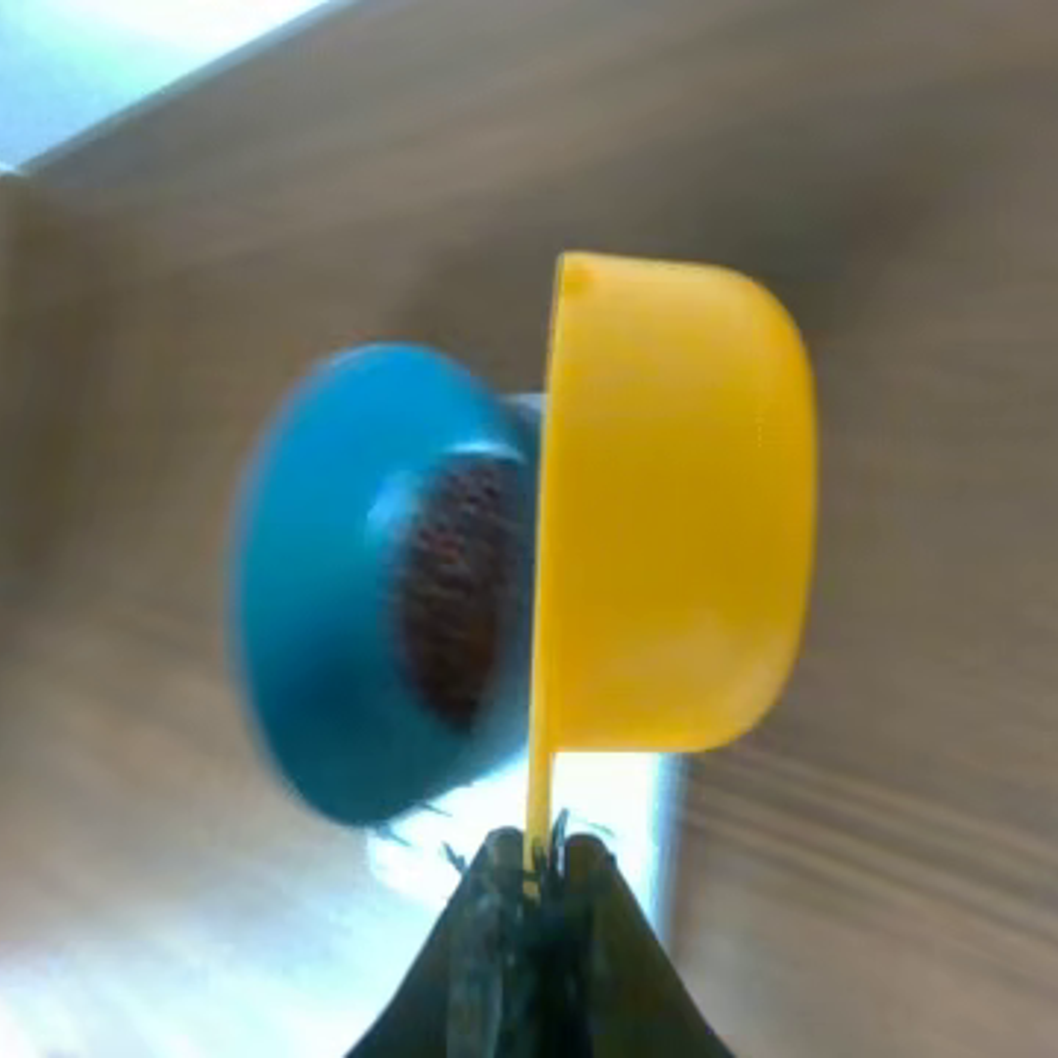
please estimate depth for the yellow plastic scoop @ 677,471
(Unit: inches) 4.0 inches
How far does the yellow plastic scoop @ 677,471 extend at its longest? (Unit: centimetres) 5.8 centimetres
